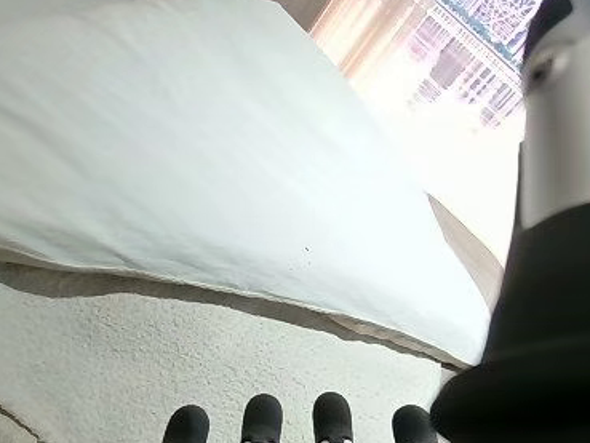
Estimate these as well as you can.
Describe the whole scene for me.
A large white sheet-like cloth is spread across the view, with a textured off-white fabric surface below it. Four dark rounded gripper tips poke in along the bottom edge, and a blurry black and silver object fills the right side. At the top right there's a very bright area with purple-tinted detail, like a view through a window.
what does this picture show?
A wrist-camera view of white cloth lying next to a textured off-white fabric, with dark gripper fingertips at the bottom and a black and silver object at the right.
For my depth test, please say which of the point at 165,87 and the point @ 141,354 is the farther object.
point at 165,87
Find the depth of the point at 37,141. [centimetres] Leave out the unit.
54.0
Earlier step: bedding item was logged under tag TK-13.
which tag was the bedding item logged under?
It was logged under tag TK-13.
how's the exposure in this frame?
It's overexposed, with the top right blown out and purple-tinted.
